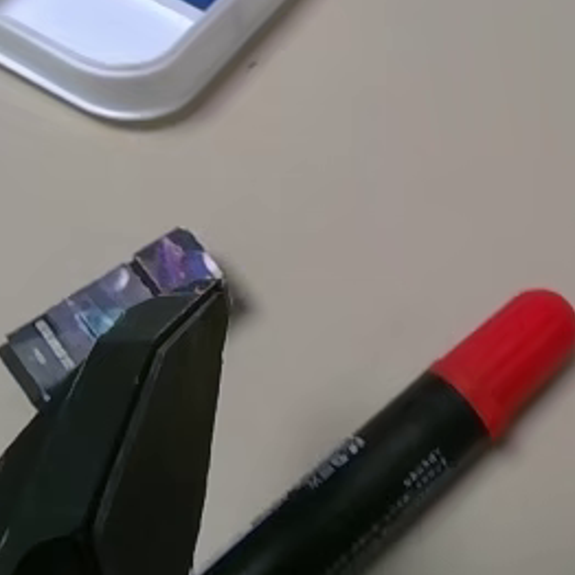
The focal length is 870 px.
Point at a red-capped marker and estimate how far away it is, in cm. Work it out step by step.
Pixel: (448, 415)
Edges: (284, 498), (349, 566)
Size in the image = sqrt((349 - 284)**2 + (566 - 498)**2) = 94 px
True size ~ 1.6 cm
Distance = focal length * true size / size in the image = 870 * 1.6 / 94 = 14.8 cm
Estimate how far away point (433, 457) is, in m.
0.158
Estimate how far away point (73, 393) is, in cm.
9.0
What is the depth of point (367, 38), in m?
0.220
